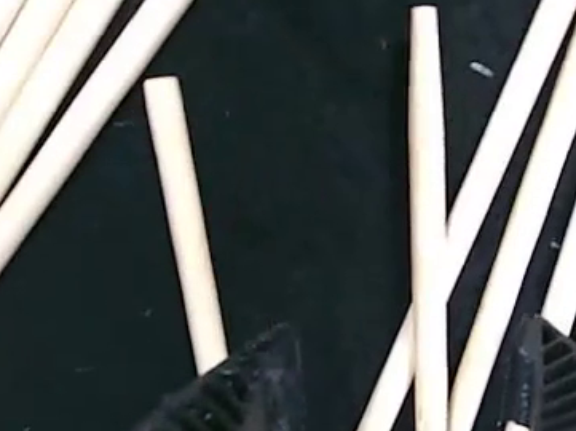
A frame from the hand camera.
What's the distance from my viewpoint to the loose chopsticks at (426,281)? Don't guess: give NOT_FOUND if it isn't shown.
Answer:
Roughly 0.128m.
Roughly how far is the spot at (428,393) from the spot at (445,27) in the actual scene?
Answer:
Roughly 0.065m.
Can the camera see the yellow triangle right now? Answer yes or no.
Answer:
No.
